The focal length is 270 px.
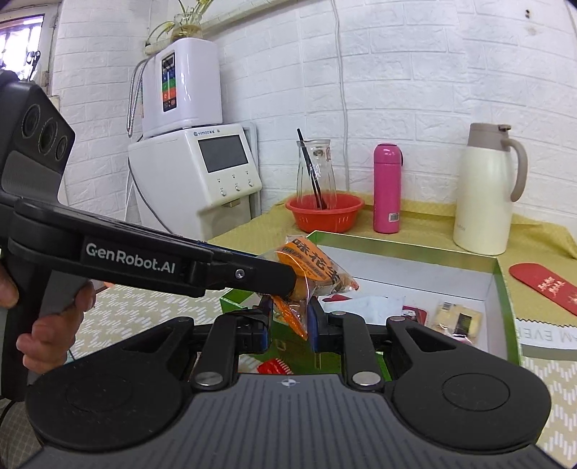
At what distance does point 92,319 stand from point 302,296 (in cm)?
37.3

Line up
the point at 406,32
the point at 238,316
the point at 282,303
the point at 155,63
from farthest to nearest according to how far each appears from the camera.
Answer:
the point at 155,63 > the point at 406,32 > the point at 282,303 > the point at 238,316

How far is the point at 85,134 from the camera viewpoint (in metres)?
0.730

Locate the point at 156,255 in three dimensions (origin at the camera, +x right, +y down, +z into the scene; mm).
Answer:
(-44, 7, 81)

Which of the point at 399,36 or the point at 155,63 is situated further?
the point at 155,63

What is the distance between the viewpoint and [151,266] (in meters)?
0.081

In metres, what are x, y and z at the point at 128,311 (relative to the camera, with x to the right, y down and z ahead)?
(-0.246, 0.116, 0.345)

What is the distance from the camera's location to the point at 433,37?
434mm

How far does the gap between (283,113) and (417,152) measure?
39.2 centimetres

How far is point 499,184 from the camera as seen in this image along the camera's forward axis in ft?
1.271

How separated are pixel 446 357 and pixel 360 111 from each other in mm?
664

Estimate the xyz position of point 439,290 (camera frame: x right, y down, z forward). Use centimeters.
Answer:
(21.1, 7.9, 33.3)

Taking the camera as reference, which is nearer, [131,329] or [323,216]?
[131,329]

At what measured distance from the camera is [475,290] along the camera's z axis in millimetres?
302

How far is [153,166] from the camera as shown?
2.490 ft

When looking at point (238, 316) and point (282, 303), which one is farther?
point (282, 303)

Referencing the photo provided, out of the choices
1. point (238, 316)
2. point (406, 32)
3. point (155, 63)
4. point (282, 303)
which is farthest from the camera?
point (155, 63)

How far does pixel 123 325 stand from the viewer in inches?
12.20

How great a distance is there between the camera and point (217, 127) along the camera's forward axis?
2.325ft

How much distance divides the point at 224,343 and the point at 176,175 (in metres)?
0.727

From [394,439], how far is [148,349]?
0.069 meters

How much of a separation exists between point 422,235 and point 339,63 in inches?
18.74

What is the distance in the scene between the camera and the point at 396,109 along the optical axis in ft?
1.832
